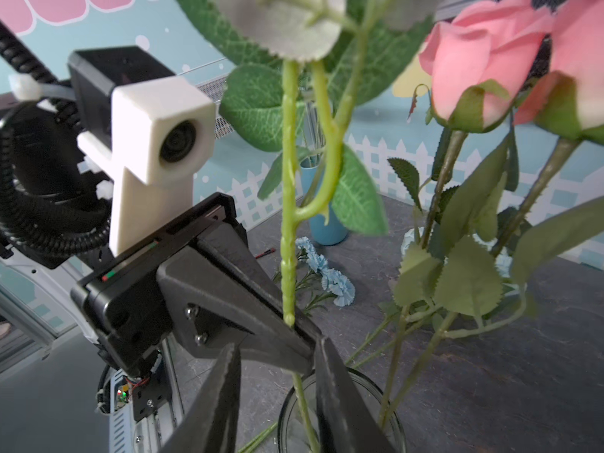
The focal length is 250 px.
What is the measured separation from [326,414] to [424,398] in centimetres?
41.6

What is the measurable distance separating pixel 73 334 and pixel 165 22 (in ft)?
2.71

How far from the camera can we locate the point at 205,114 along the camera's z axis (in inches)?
3.72

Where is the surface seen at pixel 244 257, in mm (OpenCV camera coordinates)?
(-32, 16, 138)

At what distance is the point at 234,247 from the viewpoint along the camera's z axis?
14.1 centimetres

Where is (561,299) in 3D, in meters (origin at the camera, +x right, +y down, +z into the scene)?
(0.427, 0.112, 0.478)

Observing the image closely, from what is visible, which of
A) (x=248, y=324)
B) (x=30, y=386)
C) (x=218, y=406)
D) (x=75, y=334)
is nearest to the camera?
(x=218, y=406)

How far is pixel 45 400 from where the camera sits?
0.52 meters

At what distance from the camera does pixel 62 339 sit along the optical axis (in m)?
0.65

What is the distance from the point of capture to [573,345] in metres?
0.42

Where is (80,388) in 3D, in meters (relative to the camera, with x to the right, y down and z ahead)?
(-0.501, 0.341, 0.526)

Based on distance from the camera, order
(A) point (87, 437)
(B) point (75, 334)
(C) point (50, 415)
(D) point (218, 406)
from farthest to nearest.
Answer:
(B) point (75, 334) → (C) point (50, 415) → (A) point (87, 437) → (D) point (218, 406)

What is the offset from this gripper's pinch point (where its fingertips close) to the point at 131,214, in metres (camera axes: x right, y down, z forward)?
(-0.070, -0.053, 0.015)

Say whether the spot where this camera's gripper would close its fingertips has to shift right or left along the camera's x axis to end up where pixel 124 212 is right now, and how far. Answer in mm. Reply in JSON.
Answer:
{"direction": "left", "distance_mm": 70}

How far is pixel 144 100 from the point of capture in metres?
0.08

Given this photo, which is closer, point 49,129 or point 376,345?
point 49,129

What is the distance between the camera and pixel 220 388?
0.07m

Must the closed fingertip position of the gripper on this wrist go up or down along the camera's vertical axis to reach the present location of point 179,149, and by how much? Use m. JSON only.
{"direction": "up", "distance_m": 0.076}

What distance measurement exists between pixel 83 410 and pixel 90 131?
66.7 centimetres

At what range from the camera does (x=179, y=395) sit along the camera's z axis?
0.47 m

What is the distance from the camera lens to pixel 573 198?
517mm

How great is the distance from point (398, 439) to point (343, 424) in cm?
18.7

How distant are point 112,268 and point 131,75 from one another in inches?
3.35

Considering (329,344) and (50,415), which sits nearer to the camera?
(329,344)

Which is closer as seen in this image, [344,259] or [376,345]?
[376,345]

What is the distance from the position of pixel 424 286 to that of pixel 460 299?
16 mm

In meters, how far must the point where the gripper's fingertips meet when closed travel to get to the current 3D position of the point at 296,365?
0.03
